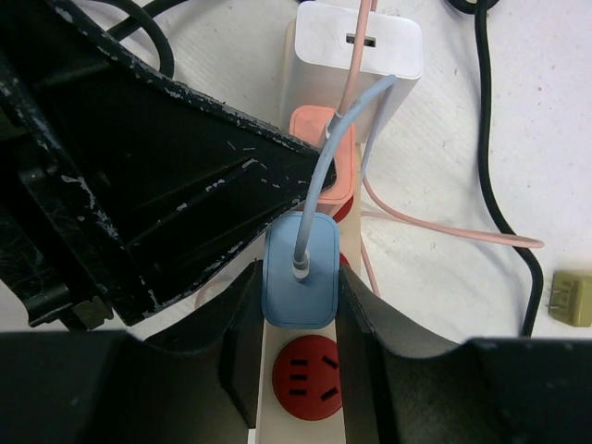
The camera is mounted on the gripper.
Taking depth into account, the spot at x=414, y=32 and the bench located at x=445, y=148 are 138 mm apart.
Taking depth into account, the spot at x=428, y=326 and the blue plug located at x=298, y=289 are 194 mm apart.
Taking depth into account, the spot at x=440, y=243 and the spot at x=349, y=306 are 200 mm apart.
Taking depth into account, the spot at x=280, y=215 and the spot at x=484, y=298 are 232 mm apart.
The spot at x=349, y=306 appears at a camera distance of 101 mm.
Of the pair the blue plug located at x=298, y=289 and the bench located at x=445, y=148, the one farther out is the bench.
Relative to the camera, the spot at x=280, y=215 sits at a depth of 128 mm.
